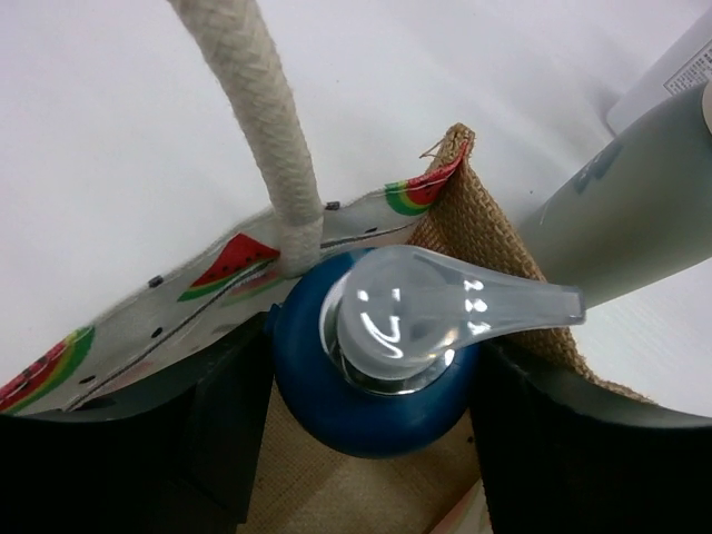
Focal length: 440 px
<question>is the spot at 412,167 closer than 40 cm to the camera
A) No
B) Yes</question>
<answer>B</answer>
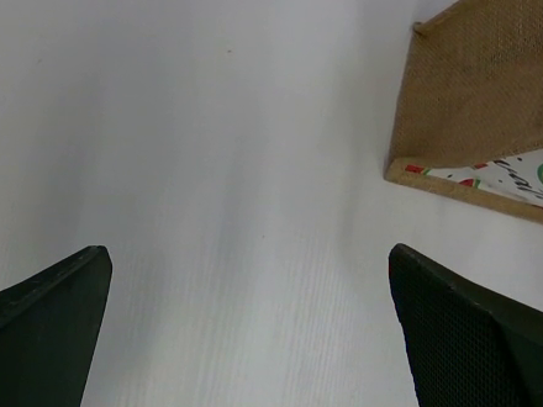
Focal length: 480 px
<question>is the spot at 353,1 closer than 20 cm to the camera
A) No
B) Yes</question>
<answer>A</answer>
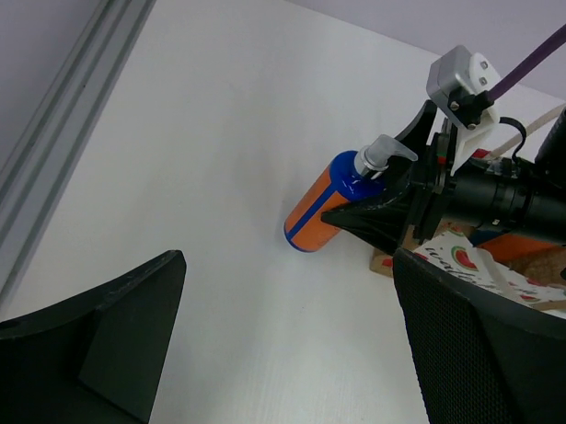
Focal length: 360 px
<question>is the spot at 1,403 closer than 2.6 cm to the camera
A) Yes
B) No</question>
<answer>B</answer>
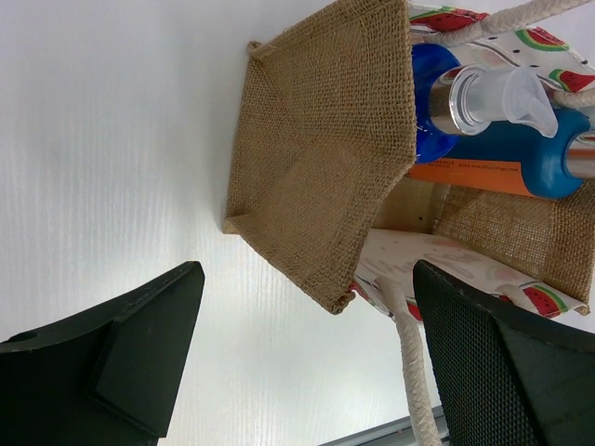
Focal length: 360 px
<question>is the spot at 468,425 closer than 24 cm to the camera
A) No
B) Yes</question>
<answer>B</answer>
